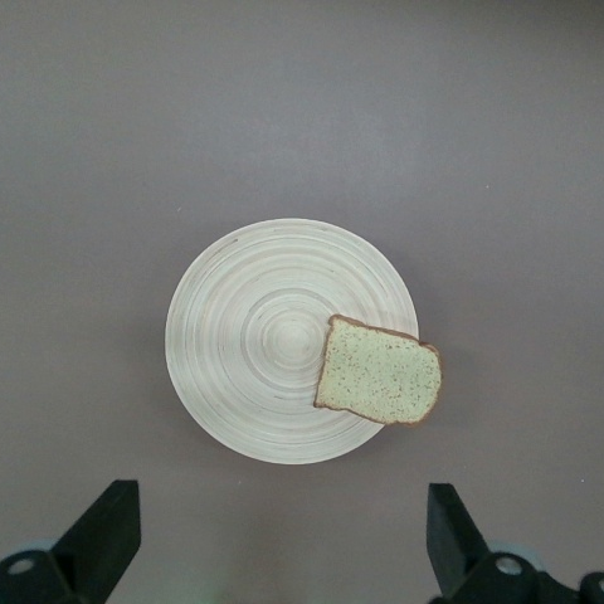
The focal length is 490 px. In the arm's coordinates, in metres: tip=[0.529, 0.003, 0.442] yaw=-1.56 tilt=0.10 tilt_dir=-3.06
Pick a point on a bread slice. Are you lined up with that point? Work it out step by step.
Bread slice: at (381, 376)
Where the gripper would land: (306, 292)
Error right in the picture ≈ 0.087 m
Error up in the picture ≈ -0.095 m
Picture right, in the arm's axes = (cos(yaw), sin(yaw)) = (cos(-1.56), sin(-1.56)) = (0.011, -1.000)
Picture up, in the arm's axes = (-sin(yaw), cos(yaw)) = (1.000, 0.011)
Move = error right × picture right + error up × picture up = 0.087 × (0.011, -1.000) + (-0.095) × (1.000, 0.011) = (-0.094, -0.088) m
Target = tip + move = (0.529, 0.003) + (-0.094, -0.088) = (0.435, -0.085) m
Length of the move = √((-0.094)² + (-0.088)²) = 0.129 m
Lined up (within 0.02 m)? 0.129 ≥ 0.02, so no
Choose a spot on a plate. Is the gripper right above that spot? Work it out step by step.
Plate: at (253, 305)
Where the gripper would land: (306, 292)
Error right in the picture ≈ -0.064 m
Error up in the picture ≈ -0.014 m
Picture right, in the arm's axes = (cos(yaw), sin(yaw)) = (cos(-1.56), sin(-1.56)) = (0.011, -1.000)
Picture up, in the arm's axes = (-sin(yaw), cos(yaw)) = (1.000, 0.011)
Move = error right × picture right + error up × picture up = -0.064 × (0.011, -1.000) + (-0.014) × (1.000, 0.011) = (-0.015, 0.064) m
Target = tip + move = (0.529, 0.003) + (-0.015, 0.064) = (0.514, 0.067) m
Length of the move = √((-0.015)² + 0.064²) = 0.066 m
Lined up (within 0.02 m)? 0.066 ≥ 0.02, so no
